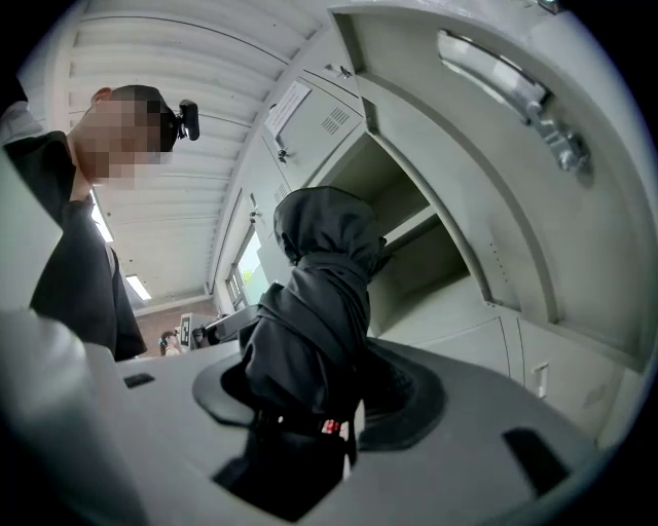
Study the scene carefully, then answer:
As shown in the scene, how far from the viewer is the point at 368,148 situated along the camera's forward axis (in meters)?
0.341

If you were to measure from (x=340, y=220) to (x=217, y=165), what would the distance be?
7.167 feet

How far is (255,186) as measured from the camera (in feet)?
2.060

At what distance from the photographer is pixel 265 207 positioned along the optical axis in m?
0.588

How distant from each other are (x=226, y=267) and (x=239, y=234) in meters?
1.154

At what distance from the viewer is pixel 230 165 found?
156.0 cm

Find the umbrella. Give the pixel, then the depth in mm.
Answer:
(319, 272), 101 mm

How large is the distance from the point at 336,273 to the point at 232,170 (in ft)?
7.322

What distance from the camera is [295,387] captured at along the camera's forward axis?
0.072 meters

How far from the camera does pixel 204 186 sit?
1567 mm

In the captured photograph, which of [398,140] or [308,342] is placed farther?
[398,140]

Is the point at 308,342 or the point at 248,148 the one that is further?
the point at 248,148

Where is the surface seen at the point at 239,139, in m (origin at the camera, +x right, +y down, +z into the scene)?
(-0.973, -1.356, 1.324)

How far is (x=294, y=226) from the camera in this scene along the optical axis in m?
0.111

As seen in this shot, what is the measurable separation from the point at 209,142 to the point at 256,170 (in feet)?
4.465

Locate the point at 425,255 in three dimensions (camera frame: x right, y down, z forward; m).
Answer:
(0.419, -0.025, 0.599)

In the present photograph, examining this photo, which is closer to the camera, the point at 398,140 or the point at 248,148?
the point at 398,140

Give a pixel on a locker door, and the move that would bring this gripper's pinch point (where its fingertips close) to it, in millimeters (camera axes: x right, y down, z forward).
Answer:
(336, 133), offset (33, -389, 232)

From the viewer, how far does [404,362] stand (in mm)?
70
